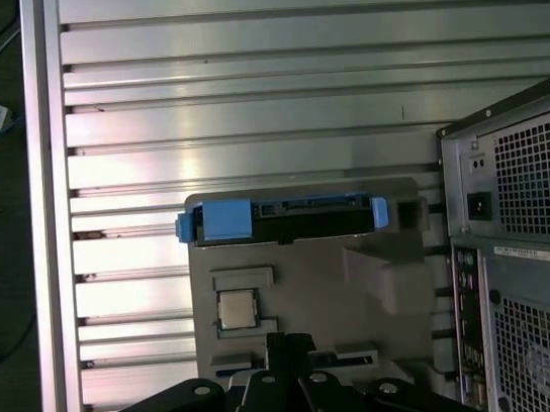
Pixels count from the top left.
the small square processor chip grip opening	3 centimetres
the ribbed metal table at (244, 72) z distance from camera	39 centimetres
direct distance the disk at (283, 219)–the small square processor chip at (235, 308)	16 centimetres
